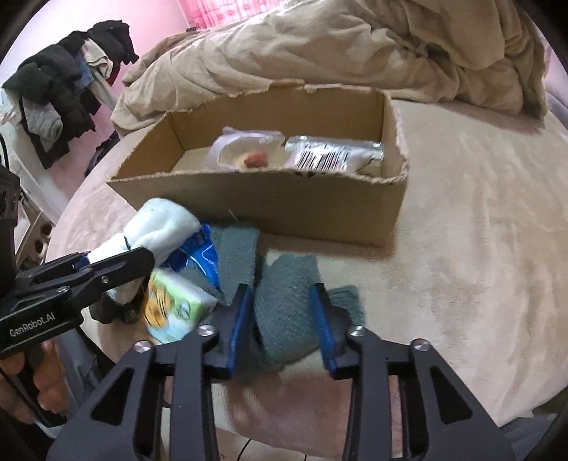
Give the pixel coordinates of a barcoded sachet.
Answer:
(330,153)

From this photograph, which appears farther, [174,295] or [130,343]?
[130,343]

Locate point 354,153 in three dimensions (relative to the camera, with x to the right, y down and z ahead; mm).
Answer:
(56, -60, 152)

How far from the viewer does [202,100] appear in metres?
0.407

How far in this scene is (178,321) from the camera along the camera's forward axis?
11.2 cm

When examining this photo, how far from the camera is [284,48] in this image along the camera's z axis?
0.269 meters

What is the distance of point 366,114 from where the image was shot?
0.557 feet

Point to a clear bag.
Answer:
(245,153)

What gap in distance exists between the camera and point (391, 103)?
0.423ft

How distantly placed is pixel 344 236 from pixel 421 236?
62 mm

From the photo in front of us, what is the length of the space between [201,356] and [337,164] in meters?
0.142

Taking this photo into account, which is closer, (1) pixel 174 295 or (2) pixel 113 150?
(1) pixel 174 295

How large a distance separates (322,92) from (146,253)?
0.195 metres

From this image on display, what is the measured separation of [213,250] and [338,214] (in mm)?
92

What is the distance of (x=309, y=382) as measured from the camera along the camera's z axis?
11.0cm

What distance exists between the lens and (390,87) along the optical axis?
277mm

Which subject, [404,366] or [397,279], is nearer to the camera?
[404,366]

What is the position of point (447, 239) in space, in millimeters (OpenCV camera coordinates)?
(126, 5, 130)

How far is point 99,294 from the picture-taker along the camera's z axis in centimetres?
9.5
